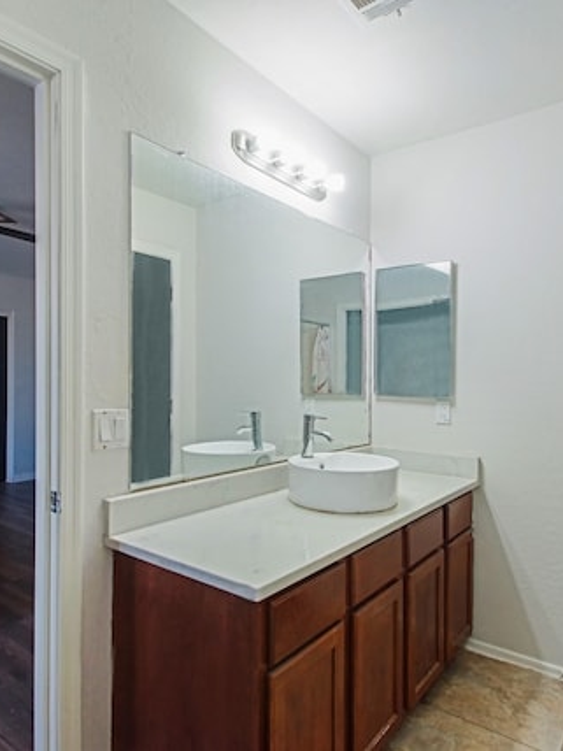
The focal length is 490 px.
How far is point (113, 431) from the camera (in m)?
1.37
